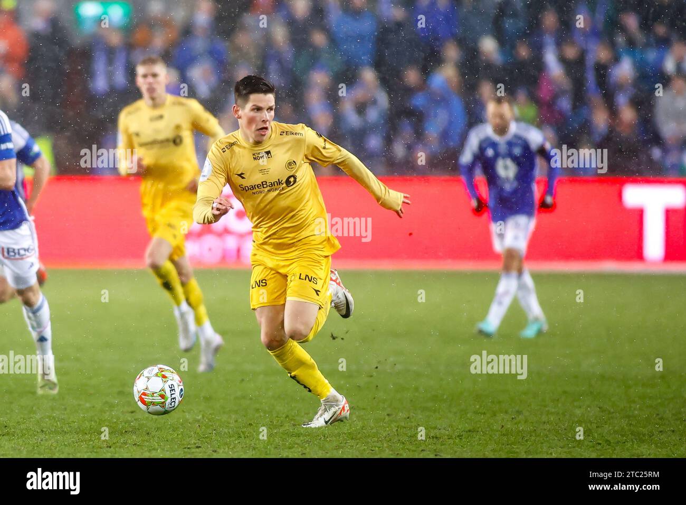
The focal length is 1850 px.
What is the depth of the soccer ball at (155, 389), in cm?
999.2
